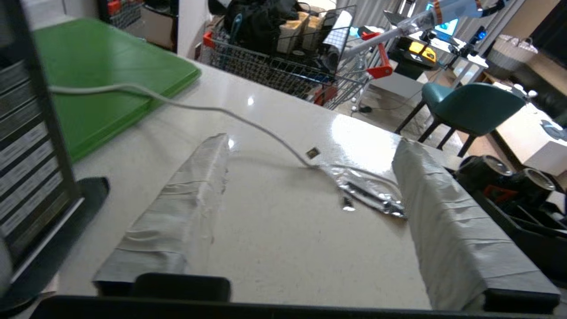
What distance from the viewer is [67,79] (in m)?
0.515

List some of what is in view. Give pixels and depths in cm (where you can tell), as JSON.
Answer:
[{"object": "green board", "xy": [102, 83], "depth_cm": 53.3}, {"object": "thin white cable", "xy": [247, 123]}]

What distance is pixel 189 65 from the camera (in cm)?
63.9

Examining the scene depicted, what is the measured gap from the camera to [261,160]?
530mm

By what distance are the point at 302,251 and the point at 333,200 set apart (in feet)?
0.417

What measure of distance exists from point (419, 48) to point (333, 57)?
6.907 feet

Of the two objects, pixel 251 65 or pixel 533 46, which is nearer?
pixel 251 65

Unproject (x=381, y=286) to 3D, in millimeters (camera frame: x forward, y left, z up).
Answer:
(416, -144, -184)

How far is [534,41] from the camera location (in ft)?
10.777

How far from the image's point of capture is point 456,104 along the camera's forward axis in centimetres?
165.0

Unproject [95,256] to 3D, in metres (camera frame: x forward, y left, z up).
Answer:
(0.334, 0.220, -0.112)

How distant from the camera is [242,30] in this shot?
107.7cm

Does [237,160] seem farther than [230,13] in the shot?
No

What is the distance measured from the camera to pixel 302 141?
60.6cm

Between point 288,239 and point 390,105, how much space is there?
102.56 inches

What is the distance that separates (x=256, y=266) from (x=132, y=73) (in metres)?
0.460

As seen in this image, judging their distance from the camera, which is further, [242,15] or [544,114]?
[544,114]

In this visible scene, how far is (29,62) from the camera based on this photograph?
0.694 ft
